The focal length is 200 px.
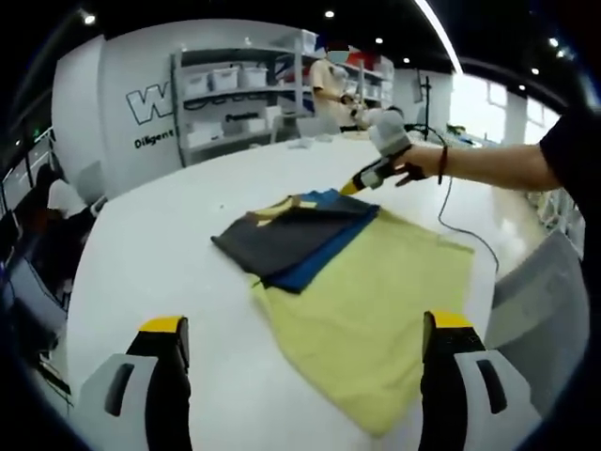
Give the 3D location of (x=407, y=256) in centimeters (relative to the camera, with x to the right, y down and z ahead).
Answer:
(17.6, 5.3, 30.8)

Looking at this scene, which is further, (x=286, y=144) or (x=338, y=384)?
(x=286, y=144)

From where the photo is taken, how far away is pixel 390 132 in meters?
0.297

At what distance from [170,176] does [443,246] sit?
105.0cm

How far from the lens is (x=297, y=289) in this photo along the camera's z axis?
0.842 ft

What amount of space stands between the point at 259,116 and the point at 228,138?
0.672 m

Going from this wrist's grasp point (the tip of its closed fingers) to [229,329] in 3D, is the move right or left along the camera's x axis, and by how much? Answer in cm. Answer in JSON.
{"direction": "left", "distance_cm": 9.0}

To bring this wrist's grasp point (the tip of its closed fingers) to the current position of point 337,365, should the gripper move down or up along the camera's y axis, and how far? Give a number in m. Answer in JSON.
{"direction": "down", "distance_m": 0.098}

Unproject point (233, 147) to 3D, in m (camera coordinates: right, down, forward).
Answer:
(-0.974, -1.050, 2.455)

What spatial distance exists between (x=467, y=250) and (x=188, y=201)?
0.715 metres

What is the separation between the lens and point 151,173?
187.1 centimetres

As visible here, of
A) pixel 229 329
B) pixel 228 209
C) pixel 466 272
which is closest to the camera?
pixel 229 329

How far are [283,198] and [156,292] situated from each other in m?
0.360

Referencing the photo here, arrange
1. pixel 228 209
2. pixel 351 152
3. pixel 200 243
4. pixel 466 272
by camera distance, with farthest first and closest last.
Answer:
pixel 351 152 → pixel 228 209 → pixel 200 243 → pixel 466 272

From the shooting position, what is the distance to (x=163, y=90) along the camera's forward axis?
1541mm

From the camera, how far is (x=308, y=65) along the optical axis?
237.7 centimetres

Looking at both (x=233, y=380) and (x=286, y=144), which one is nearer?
(x=233, y=380)

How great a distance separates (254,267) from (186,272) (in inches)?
5.01

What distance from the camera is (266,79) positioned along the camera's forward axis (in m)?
2.417

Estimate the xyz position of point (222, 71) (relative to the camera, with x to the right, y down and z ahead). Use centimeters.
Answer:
(-85.8, -158.8, 148.1)

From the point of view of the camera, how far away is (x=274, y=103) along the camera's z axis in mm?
2680

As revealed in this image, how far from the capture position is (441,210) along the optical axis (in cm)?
43.0

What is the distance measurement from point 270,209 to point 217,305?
0.828ft

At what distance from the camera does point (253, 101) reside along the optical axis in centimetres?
246.4

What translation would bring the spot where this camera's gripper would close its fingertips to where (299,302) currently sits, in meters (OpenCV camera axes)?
(-0.005, 0.049, 0.121)

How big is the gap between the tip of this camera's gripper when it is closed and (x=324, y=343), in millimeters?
111
